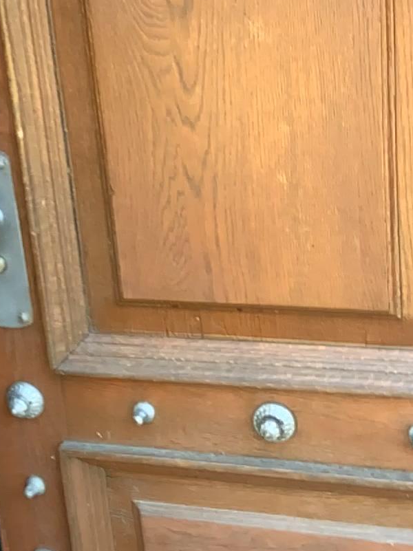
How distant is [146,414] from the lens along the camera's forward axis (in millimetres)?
1632

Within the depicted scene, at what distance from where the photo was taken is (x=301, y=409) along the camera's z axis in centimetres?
153

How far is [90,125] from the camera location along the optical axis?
1.50 m

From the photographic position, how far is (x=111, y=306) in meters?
1.59

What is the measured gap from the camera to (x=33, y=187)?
154cm

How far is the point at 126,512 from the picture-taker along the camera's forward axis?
5.67ft

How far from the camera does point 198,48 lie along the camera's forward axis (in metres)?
1.40

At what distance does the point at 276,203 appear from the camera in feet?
4.72

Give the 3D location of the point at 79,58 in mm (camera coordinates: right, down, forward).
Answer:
(-169, -289, 1472)

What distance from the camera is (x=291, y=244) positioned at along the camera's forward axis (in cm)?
145
